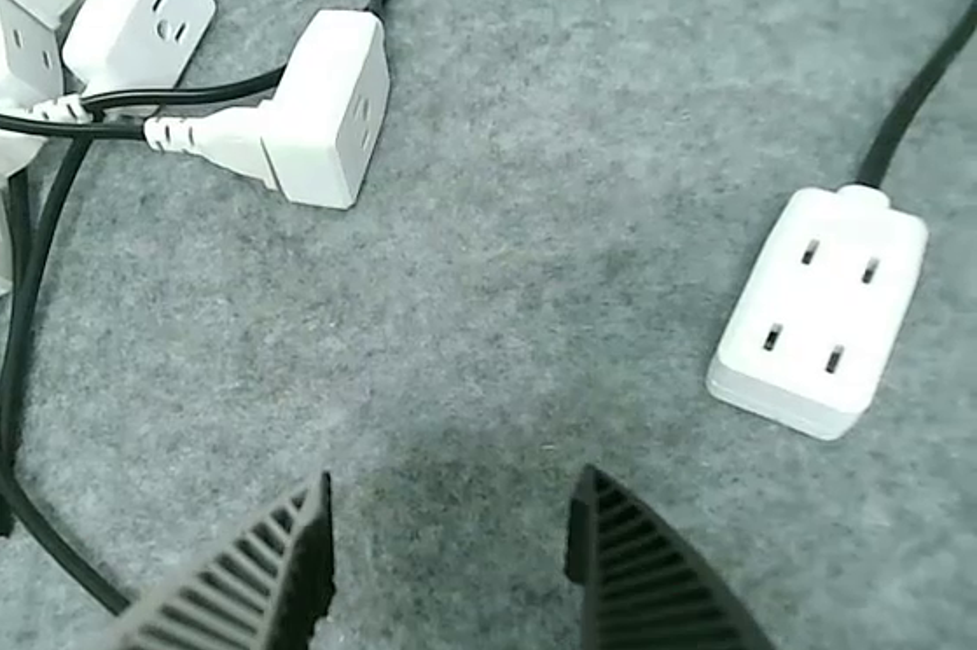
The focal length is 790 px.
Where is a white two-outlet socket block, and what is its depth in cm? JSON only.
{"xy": [820, 310], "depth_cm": 16.1}
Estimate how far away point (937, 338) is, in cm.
17.3
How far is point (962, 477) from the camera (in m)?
0.161
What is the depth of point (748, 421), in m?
0.174
